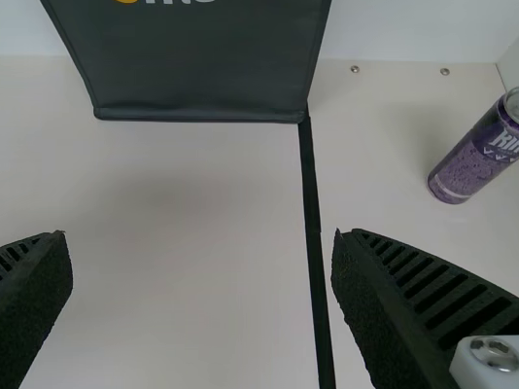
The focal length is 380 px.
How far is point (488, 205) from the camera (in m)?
0.493
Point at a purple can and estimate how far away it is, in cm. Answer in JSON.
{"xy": [505, 134], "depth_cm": 37.0}
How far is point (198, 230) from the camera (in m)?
0.471
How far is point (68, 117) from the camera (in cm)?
54.2
